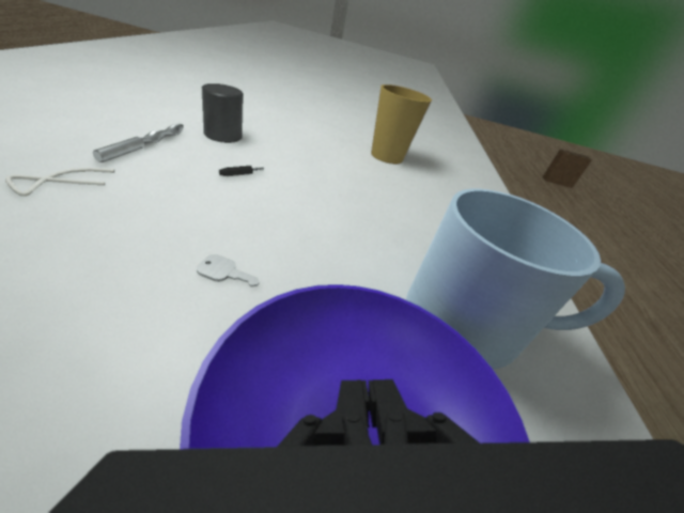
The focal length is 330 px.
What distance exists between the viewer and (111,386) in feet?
0.512

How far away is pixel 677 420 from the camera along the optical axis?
43.74 inches

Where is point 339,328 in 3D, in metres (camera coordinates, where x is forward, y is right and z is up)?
(0.197, -0.002, -0.043)

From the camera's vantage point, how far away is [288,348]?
180 mm

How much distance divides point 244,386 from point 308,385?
3.3 cm

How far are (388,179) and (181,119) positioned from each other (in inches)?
10.58

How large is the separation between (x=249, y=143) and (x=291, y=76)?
0.406 metres

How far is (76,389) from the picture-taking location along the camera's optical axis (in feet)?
0.498

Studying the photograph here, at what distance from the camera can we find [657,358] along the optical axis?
1.335 m

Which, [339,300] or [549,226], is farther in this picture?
[549,226]

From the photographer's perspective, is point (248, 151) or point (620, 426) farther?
point (248, 151)

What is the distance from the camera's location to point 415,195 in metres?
0.389

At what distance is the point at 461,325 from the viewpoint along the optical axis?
196 mm

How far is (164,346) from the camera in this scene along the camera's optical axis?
177 millimetres

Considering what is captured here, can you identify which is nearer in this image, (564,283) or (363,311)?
(564,283)

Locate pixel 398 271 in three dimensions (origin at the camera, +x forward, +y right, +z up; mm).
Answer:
(269, 45, -13)

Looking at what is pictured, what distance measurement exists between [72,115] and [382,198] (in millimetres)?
347
